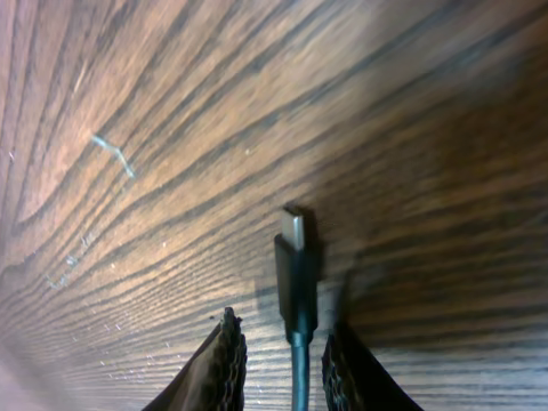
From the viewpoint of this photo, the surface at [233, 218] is 0.10 metres away.
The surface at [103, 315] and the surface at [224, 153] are 0.14 metres apart.
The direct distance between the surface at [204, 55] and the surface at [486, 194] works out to 0.06 metres.
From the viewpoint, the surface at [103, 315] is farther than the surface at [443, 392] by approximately 0.10 metres.
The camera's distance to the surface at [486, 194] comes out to 0.06 metres.
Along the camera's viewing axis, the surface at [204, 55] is 0.07 metres out.
